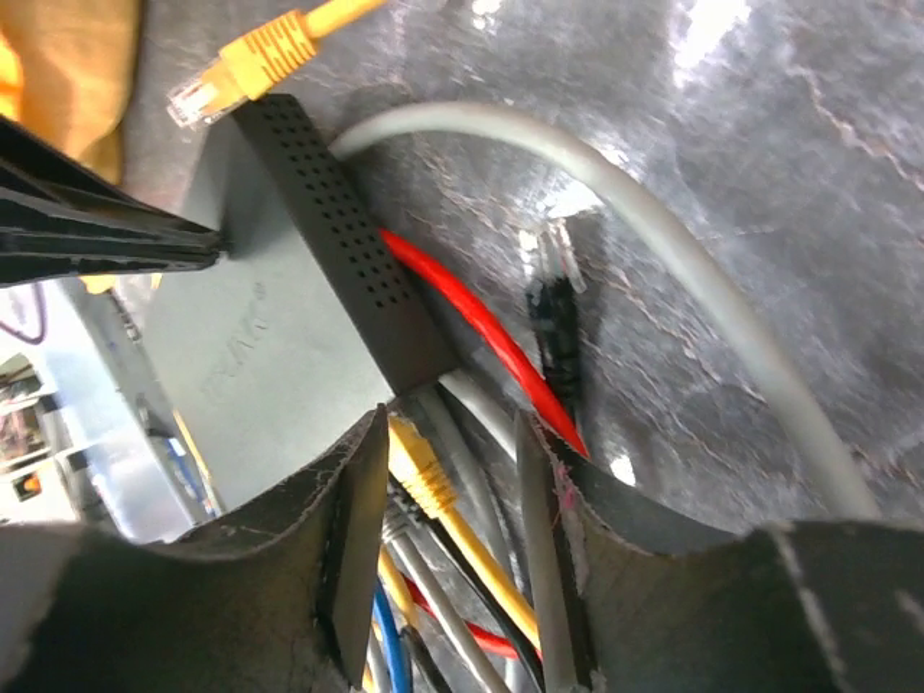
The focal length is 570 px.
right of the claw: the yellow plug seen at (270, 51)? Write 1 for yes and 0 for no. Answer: 0
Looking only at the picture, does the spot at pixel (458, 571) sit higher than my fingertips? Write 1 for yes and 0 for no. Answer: 0
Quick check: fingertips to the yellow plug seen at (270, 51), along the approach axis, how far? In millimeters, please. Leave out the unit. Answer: 68
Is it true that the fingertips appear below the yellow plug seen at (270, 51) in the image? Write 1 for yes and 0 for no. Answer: 1
